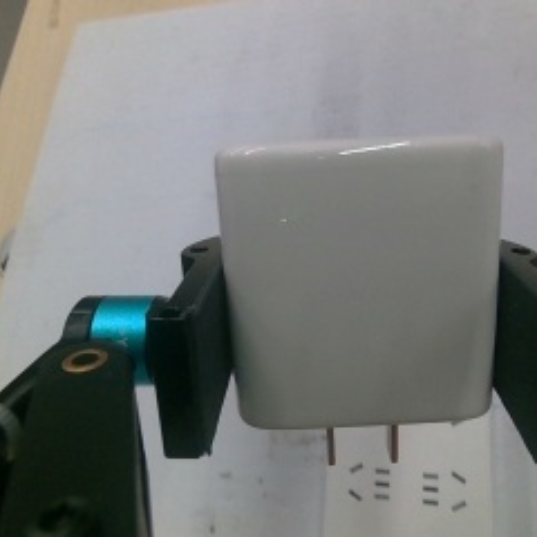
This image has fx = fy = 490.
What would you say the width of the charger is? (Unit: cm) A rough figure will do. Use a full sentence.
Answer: The real width of the charger is roughly 5 cm.
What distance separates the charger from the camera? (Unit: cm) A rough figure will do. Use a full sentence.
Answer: The depth of the charger is 9 cm.
